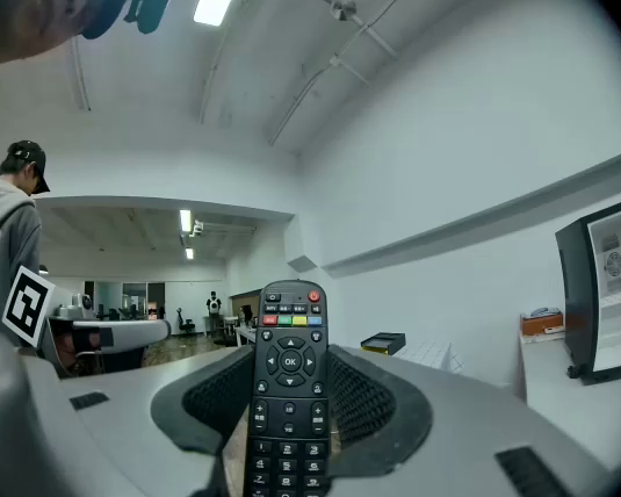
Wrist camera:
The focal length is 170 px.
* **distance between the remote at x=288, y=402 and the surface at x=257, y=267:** 383 centimeters
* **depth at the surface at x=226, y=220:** 407 centimeters
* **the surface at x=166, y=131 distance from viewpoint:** 139 centimeters
